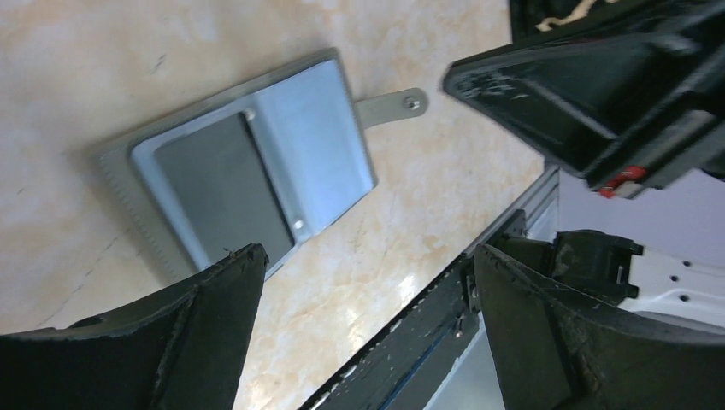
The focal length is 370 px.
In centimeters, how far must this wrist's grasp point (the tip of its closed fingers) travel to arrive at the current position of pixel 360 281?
15.0

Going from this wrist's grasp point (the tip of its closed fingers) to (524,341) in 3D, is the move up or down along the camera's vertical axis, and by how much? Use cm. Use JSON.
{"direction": "down", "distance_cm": 1.8}

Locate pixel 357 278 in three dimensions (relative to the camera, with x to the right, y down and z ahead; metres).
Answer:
(-0.008, 0.058, 0.290)

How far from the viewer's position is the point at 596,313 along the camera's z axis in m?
0.079

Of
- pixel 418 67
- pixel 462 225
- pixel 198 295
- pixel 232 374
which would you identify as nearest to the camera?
pixel 198 295

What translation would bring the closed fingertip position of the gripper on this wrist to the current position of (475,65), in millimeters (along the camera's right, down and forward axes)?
(48, -82, 17)

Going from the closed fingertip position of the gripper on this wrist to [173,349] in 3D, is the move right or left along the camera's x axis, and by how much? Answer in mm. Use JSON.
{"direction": "left", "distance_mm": 43}

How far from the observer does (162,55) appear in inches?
6.64

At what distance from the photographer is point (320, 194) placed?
23.6cm

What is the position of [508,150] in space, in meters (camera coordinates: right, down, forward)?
(0.194, -0.075, 0.512)

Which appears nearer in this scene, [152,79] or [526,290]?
[526,290]

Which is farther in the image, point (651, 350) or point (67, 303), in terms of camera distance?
point (67, 303)

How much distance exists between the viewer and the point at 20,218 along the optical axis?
137 mm

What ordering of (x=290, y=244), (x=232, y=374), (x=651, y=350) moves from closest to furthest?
(x=651, y=350), (x=232, y=374), (x=290, y=244)

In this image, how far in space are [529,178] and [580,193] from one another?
0.633 ft

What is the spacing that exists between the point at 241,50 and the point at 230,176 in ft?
0.227

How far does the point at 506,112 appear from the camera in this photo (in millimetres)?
175

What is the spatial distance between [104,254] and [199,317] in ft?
0.323

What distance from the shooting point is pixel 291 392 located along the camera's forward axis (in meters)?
0.250

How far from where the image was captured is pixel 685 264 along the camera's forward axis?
380 millimetres

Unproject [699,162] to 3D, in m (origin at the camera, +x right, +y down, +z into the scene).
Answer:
(0.132, -0.017, 0.146)

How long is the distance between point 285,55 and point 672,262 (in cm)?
42.3

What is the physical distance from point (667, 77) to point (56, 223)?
0.814 ft

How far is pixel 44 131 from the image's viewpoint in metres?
0.140

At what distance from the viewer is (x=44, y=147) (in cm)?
14.0

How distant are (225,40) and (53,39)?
0.072 metres

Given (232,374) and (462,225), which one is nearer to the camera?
(232,374)
